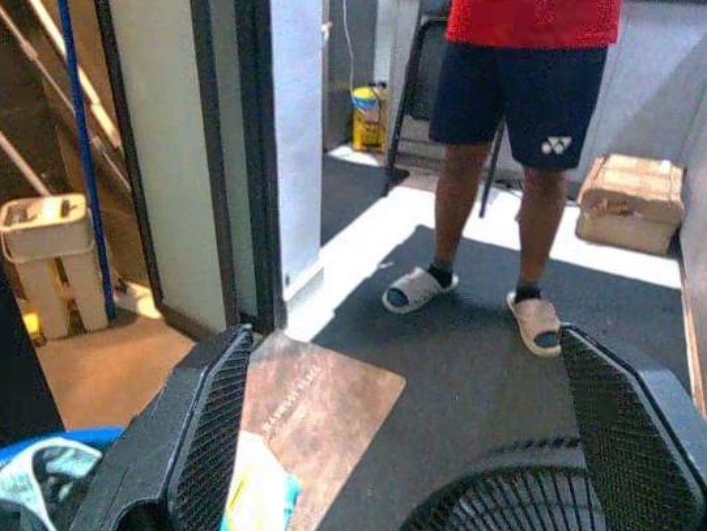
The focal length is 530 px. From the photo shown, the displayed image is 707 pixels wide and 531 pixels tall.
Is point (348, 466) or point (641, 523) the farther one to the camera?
point (348, 466)

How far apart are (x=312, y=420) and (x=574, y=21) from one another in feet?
3.14

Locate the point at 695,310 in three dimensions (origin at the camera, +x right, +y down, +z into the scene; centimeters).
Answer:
(87.3, 11.5, 136.7)

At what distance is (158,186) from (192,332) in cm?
38.6

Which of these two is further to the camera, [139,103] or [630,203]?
[630,203]

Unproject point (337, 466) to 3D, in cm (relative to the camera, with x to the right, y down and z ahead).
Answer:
(-3.1, 38.6, 102.0)

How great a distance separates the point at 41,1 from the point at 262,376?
39.23 inches

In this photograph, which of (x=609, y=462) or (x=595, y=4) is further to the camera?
(x=595, y=4)

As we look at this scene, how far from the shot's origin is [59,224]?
1212 millimetres

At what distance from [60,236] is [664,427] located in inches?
53.59

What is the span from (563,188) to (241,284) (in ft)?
2.62

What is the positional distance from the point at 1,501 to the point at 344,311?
1.09 m

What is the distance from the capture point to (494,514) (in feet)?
1.18

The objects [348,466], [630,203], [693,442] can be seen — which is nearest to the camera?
[693,442]

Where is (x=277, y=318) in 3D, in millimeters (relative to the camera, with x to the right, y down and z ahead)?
(-192, 133, 1338)

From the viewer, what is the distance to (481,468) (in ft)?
1.16

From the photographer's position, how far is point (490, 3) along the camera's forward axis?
1095 mm

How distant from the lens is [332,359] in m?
1.28

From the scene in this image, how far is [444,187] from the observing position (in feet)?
4.49

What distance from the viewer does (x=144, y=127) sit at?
3.636 ft

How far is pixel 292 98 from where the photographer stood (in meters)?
1.16

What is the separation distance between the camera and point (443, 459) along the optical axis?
103.9cm

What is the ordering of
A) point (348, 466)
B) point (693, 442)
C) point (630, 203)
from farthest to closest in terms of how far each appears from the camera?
point (630, 203)
point (348, 466)
point (693, 442)
